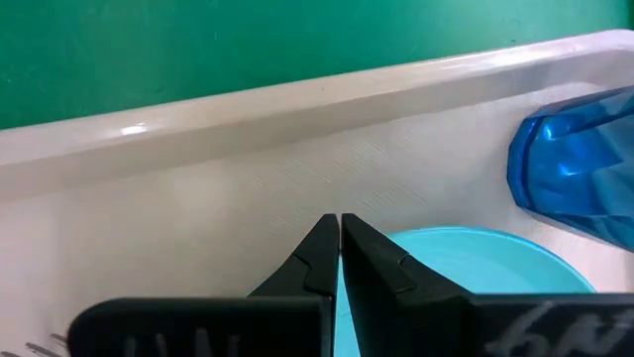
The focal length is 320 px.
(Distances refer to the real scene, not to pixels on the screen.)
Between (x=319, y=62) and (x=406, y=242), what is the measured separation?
0.09 m

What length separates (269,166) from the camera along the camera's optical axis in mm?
134

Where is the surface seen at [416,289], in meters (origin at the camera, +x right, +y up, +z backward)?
(0.019, -0.021, -0.062)

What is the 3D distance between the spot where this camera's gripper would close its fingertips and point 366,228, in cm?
1.6

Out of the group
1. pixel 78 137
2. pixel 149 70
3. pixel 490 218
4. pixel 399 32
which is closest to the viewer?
pixel 78 137

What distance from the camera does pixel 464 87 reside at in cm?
14.4

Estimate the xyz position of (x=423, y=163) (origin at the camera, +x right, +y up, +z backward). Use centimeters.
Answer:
(5.2, 0.7, -15.6)

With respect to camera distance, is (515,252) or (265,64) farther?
(515,252)

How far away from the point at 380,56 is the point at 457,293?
11.4 cm

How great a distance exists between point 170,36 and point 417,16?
0.11 m

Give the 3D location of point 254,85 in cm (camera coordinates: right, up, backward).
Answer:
(-2.5, 3.7, -13.1)

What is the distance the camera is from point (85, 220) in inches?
4.58

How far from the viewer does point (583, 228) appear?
14.4 cm

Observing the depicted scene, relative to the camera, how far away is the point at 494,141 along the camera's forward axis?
16.7 centimetres

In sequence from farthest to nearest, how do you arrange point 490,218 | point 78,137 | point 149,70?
point 490,218 > point 149,70 > point 78,137

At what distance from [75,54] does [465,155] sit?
0.17 metres

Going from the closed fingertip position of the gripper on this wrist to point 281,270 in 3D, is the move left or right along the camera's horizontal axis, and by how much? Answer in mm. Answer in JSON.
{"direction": "left", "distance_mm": 18}

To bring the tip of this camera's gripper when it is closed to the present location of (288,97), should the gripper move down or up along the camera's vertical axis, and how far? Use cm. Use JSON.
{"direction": "up", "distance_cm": 4.7}

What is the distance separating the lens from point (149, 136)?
0.10m

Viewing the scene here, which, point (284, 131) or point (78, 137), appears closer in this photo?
point (78, 137)

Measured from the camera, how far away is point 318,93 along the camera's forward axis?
11.9 cm

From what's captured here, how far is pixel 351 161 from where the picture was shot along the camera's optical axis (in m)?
0.14

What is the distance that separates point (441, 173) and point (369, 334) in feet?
0.34

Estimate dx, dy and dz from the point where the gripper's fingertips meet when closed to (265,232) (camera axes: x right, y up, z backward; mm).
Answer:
(-31, -4, -28)

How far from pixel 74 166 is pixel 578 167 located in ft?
0.63

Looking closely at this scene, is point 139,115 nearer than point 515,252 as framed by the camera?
Yes

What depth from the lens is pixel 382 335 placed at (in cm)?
6.8
